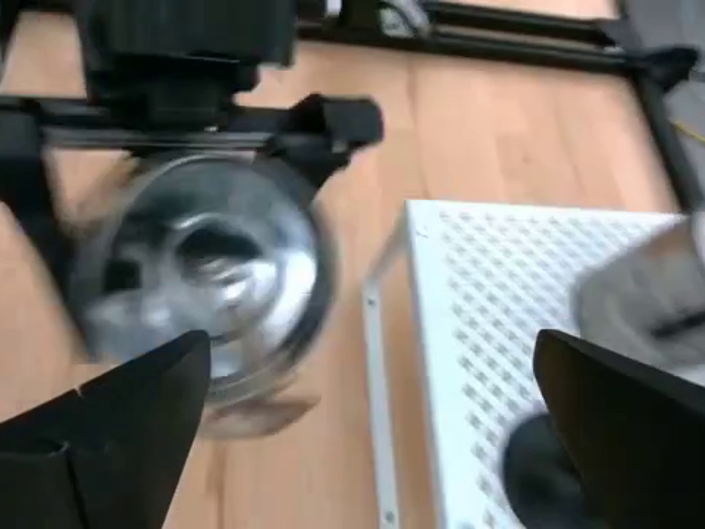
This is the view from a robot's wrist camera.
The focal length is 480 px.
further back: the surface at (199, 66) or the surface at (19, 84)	the surface at (19, 84)
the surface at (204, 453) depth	0.344 meters
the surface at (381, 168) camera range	0.486 meters
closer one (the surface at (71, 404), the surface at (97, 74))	the surface at (71, 404)
